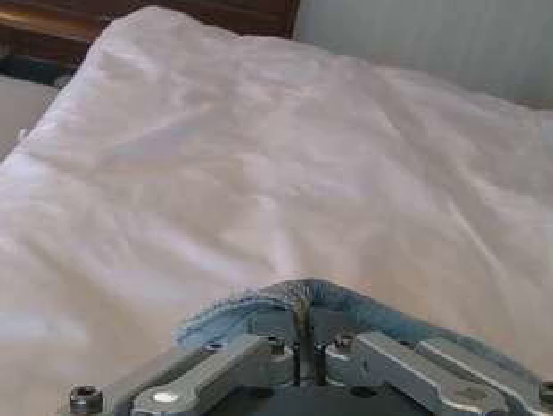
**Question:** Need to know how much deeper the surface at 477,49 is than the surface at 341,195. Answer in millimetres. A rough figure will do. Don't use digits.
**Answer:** two thousand eight hundred two millimetres

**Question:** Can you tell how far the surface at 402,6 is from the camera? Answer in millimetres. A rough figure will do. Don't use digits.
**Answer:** three thousand four hundred thirty-one millimetres

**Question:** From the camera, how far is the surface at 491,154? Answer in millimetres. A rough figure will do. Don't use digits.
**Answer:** one thousand ninety-four millimetres

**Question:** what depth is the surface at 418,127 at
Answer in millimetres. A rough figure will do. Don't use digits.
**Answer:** one thousand one hundred twenty-eight millimetres

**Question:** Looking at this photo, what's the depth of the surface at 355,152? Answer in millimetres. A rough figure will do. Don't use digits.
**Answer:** eight hundred eighty-six millimetres

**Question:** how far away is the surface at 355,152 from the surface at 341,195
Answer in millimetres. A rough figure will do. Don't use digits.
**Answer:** one hundred forty-nine millimetres

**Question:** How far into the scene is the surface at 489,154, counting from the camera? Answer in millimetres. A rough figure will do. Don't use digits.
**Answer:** one thousand eighty-nine millimetres

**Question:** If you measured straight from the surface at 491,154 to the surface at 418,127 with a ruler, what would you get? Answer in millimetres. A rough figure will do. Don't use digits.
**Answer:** one hundred twenty millimetres

